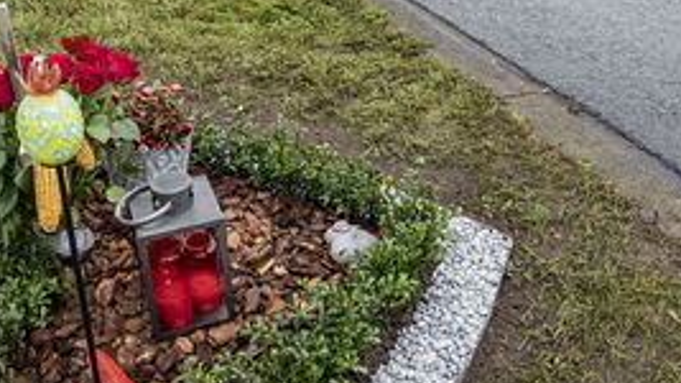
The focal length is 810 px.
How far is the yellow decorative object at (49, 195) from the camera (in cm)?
236.5
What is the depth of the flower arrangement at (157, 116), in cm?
266.2
